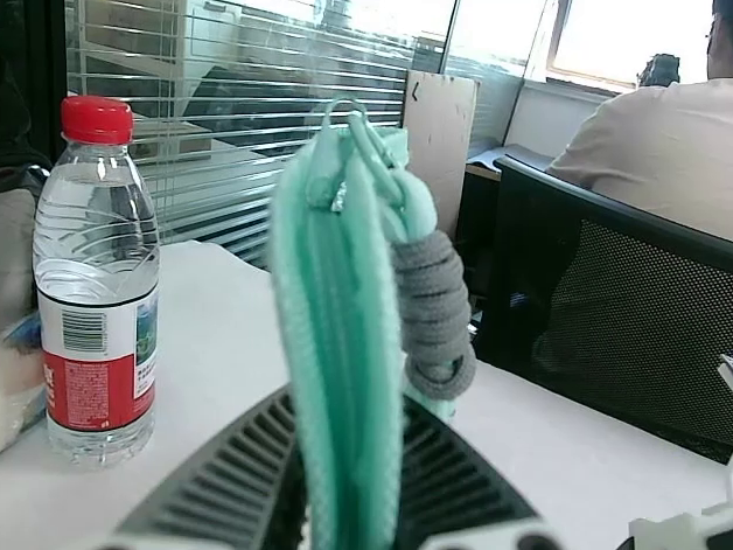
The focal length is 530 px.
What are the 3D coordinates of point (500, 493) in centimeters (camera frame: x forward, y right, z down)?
(9.0, 2.2, 3.7)

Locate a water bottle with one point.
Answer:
(98, 287)

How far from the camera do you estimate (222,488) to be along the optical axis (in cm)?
9.0

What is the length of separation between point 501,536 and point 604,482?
0.385 metres

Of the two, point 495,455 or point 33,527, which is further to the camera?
point 495,455

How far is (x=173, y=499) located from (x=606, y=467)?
41.4cm

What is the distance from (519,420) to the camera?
44.3 cm

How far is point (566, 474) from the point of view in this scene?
405mm

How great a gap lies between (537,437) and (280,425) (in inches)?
14.80

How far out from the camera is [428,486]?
0.305 ft

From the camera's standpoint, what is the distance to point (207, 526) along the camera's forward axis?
8.3 cm

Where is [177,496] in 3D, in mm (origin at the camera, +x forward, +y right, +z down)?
(87, -31, 36)

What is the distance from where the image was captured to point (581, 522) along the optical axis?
0.369 meters

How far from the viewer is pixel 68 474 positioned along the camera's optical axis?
0.304m

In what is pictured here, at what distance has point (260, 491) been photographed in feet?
0.296

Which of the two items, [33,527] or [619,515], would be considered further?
[619,515]
